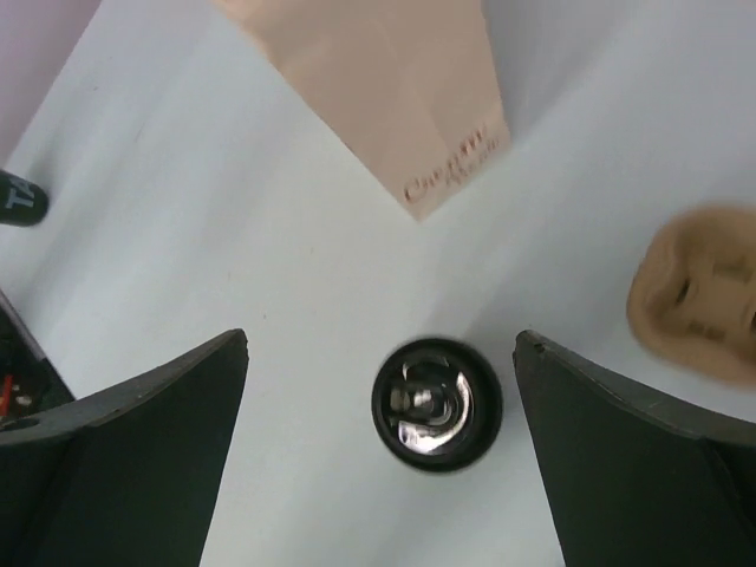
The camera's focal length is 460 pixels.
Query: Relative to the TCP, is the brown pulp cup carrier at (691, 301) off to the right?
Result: Yep.
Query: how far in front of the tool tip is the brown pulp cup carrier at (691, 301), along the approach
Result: Approximately 11 cm.
